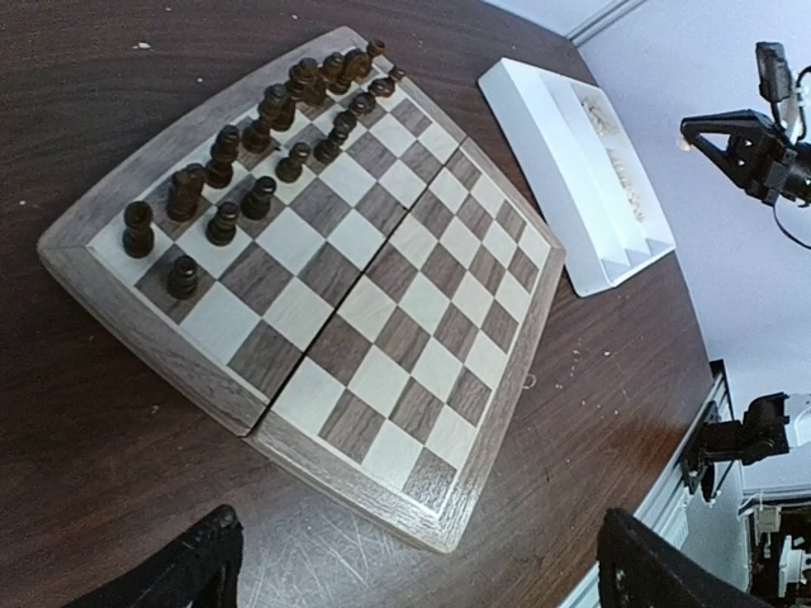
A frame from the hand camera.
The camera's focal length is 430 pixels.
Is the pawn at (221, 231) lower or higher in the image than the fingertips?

higher

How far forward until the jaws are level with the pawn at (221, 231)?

129 millimetres

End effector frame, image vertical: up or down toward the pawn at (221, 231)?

up

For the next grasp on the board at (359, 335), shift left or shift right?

left

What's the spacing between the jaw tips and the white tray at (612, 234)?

433 millimetres

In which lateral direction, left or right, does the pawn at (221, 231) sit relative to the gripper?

left

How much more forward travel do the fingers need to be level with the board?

148 millimetres

